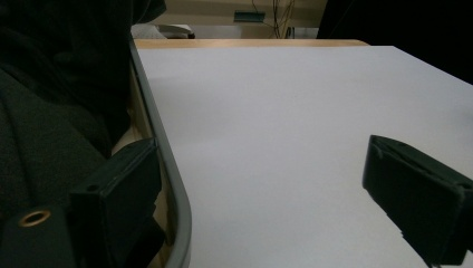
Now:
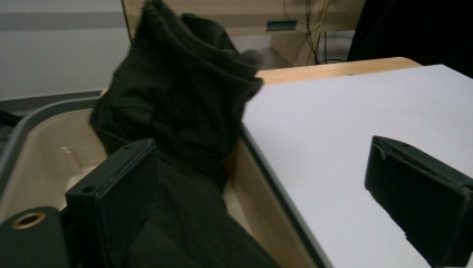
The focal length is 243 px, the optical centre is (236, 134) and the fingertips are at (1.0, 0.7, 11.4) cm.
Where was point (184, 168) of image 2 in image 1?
[54, 94]
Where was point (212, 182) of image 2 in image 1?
[99, 122]
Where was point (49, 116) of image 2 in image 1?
out of view
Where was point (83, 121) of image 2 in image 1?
out of view
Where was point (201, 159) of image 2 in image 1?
[82, 89]
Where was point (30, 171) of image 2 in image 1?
out of view
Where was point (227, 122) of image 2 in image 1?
[107, 35]
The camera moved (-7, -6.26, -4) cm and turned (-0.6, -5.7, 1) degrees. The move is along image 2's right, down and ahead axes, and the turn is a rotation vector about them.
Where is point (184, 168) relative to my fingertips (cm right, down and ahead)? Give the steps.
Same point in image 1: (54, 94)
Lens distortion: small
With the camera's turn undone = (54, 94) rotated by (0.6, 5.7, -1) degrees = (88, 97)
Disparity in x = 88 − 184 = -96 px
Pixels from centre = 88 − 236 = -148 px
Depth = (focal length × move right − pixels from centre × move ahead) ÷ disparity = (243 × (-7) − (-148) × (-4)) ÷ (-96) = (-1701 − 592) ÷ (-96) = -2293 ÷ (-96) = 23.9 cm
Right of the camera = (x − centre x) × depth ÷ focal length = (184 − 236) × 23.9 ÷ 243 = -5.1 cm
Down from the camera = (y − centre y) × depth ÷ focal length = (168 − 134) × 23.9 ÷ 243 = 3.3 cm
From the fingertips = (right, down, depth) − fingertips = (-5.1, 3.3, 23.9) − (1.0, 0.7, 11.4) = (-6.1, 2.6, 12.5) cm
If I closed now, would that point be between the fingertips? no
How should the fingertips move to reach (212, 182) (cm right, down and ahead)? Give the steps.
Same point in image 1: (99, 122)
Lens distortion: small
With the camera's turn undone = (99, 122) rotated by (0.6, 5.7, -1) degrees = (129, 122)
Disparity in x = 129 − 212 = -83 px
Pixels from centre = 129 − 236 = -107 px
Depth = (focal length × move right − pixels from centre × move ahead) ÷ disparity = (243 × (-7) − (-107) × (-4)) ÷ (-83) = (-1701 − 428) ÷ (-83) = -2129 ÷ (-83) = 25.7 cm
Right of the camera = (x − centre x) × depth ÷ focal length = (212 − 236) × 25.7 ÷ 243 = -2.5 cm
Down from the camera = (y − centre y) × depth ÷ focal length = (182 − 134) × 25.7 ÷ 243 = 5.1 cm
From the fingertips = (right, down, depth) − fingertips = (-2.5, 5.1, 25.7) − (1.0, 0.7, 11.4) = (-3.5, 4.4, 14.3) cm
If I closed now, would that point be between the fingertips? no
